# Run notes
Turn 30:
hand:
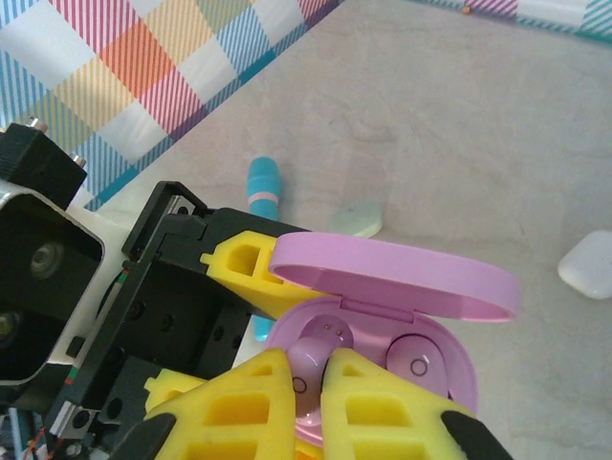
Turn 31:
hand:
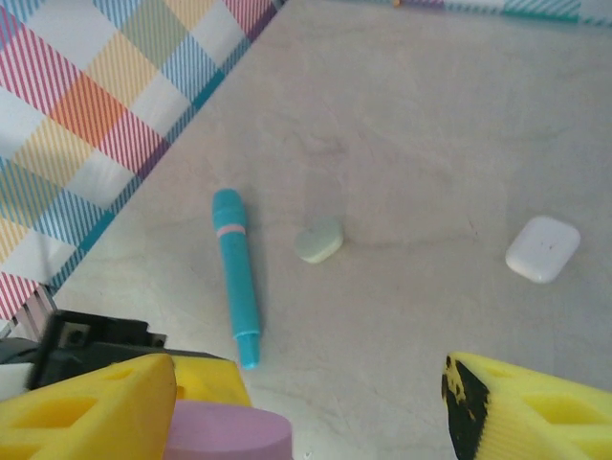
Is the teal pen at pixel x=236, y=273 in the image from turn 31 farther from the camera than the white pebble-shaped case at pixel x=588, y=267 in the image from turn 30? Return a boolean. true
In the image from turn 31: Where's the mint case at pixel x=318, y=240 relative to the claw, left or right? right
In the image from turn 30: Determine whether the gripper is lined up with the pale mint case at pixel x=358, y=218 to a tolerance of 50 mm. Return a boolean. false
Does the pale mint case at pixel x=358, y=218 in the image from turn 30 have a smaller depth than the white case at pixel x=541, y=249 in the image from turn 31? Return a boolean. false
